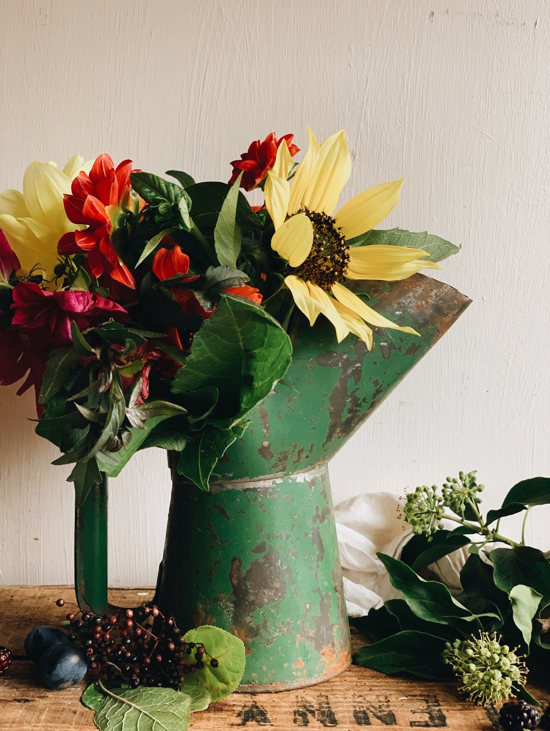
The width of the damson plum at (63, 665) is 3.2 centimetres.
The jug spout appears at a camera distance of 64.9 centimetres.
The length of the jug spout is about 19.7 centimetres.
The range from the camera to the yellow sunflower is 61.6 centimetres.
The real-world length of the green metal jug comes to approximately 27.2 centimetres.
